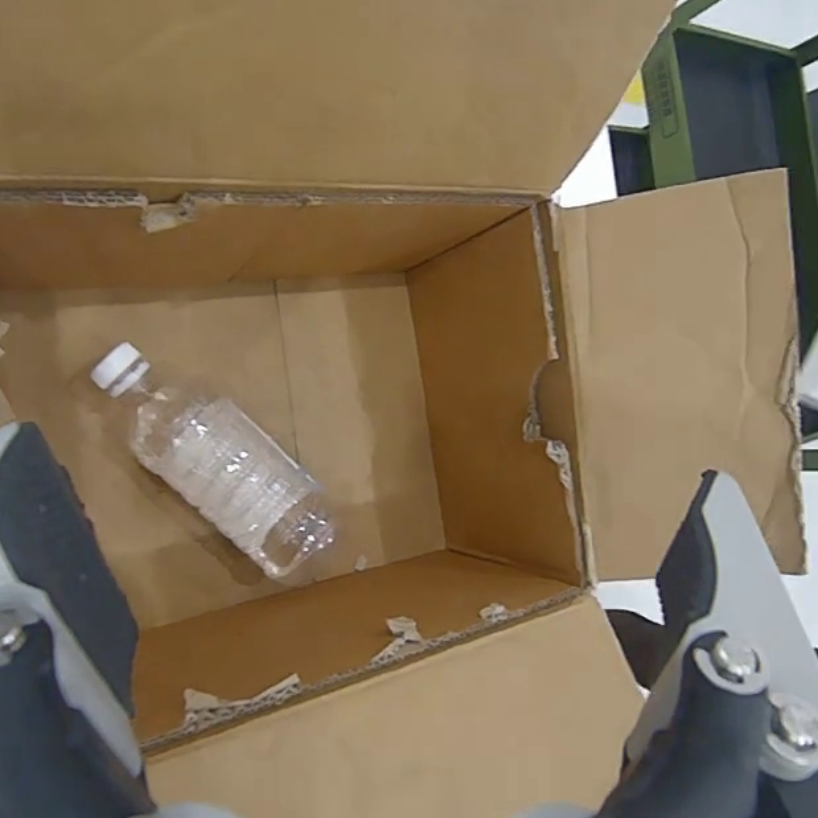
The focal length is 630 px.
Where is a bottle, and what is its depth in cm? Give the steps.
Position in the image: (193, 438)
Endpoints: (103, 359), (321, 549)
Apparent size = √((321 − 103)² + (549 − 359)²) = 289 px
Physical size ≈ 18.8 cm
Depth = focal length × physical size ÷ apparent size = 630 × 18.8 ÷ 289 = 41.0 cm
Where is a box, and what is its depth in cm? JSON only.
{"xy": [258, 127], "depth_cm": 25.9}
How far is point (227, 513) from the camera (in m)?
0.41
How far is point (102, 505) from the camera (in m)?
0.40
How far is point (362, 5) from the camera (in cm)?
22.2
